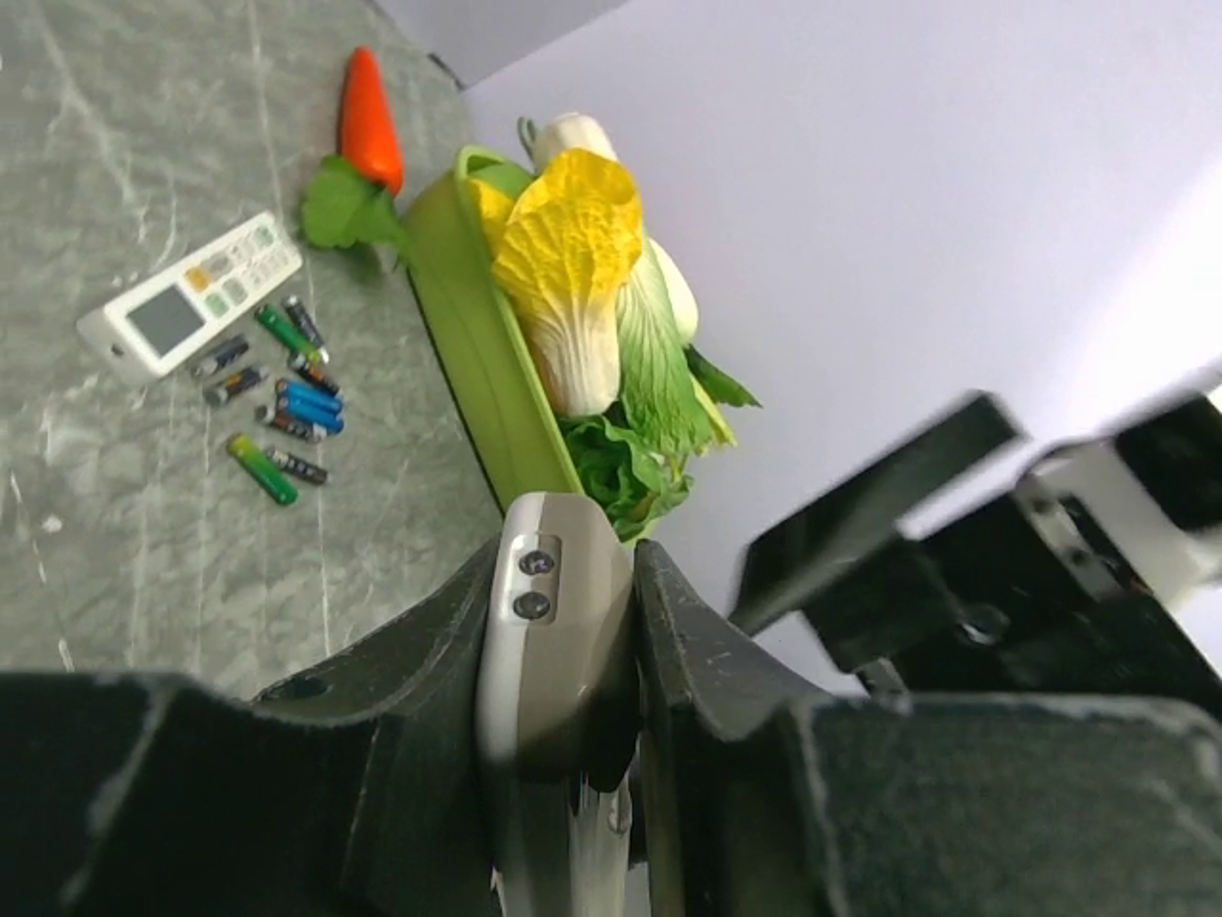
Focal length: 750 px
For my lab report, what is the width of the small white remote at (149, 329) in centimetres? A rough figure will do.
4 centimeters.
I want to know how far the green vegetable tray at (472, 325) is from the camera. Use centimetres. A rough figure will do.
56 centimeters.
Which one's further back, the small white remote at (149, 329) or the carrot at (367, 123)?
The carrot.
